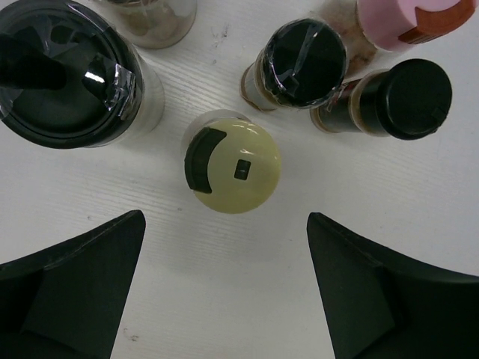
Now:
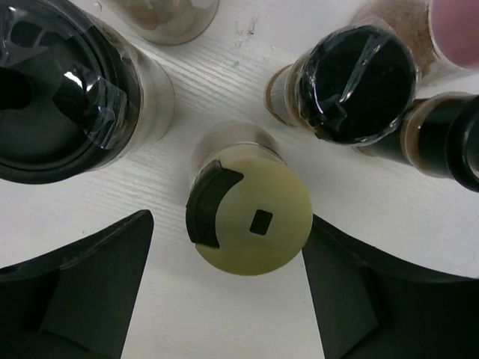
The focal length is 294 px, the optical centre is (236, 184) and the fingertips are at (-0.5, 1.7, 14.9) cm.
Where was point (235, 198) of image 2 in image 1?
[221, 152]
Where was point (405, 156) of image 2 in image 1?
[354, 124]
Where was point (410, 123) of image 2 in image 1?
[353, 97]
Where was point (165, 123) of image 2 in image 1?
[158, 114]
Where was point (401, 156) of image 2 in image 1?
[352, 124]
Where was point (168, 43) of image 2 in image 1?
[156, 47]
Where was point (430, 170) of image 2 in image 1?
[374, 132]
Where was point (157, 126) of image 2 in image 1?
[152, 114]
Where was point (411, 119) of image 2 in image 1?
[353, 93]
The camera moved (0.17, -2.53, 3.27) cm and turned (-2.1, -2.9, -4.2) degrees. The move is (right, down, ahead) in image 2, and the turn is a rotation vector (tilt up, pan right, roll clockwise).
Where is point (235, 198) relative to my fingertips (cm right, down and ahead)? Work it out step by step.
Match in image 1: (221, 152)
Lens distortion: small
Corrected for the turn = (221, 152) rotated by (2.1, 2.9, 4.2) degrees = (239, 141)
Shift in y = 141 - 198 = -57 px
Pixels from centre = 141 - 184 = -43 px
Depth = (focal length * move down - pixels from centre * move ahead) / shift = (294 * (-2.53) - (-43) * 3.27) / (-57) = (-743.82 - (-140.61)) / (-57) = -603.21 / (-57) = 10.6 cm
Right of the camera = (x - centre x) * depth / focal length = (235 - 236) * 10.6 / 294 = 0.0 cm
Down from the camera = (y - centre y) * depth / focal length = (198 - 184) * 10.6 / 294 = 0.5 cm
From the fingertips = (right, down, depth) - fingertips = (0.0, 0.5, 10.6) - (-0.5, 1.7, 14.9) = (0.5, -1.2, -4.3) cm
Would the fingertips close on that exact spot? no
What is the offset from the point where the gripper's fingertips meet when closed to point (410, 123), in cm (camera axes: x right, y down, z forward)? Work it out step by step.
Match in image 1: (353, 97)
Lens distortion: small
Corrected for the turn = (353, 97) rotated by (2.1, 2.9, 4.2) degrees = (379, 93)
Shift in x = 379 - 410 = -31 px
Pixels from centre = 379 - 236 = 143 px
Depth = (focal length * move right - pixels from centre * move ahead) / shift = (294 * 0.17 - 143 * 3.27) / (-31) = (49.98 - 467.61) / (-31) = -417.63 / (-31) = 13.5 cm
Right of the camera = (x - centre x) * depth / focal length = (410 - 236) * 13.5 / 294 = 8.0 cm
Down from the camera = (y - centre y) * depth / focal length = (123 - 184) * 13.5 / 294 = -2.8 cm
From the fingertips = (right, down, depth) - fingertips = (8.0, -2.8, 13.5) - (-0.5, 1.7, 14.9) = (8.5, -4.5, -1.4) cm
Would the fingertips close on that exact spot? no
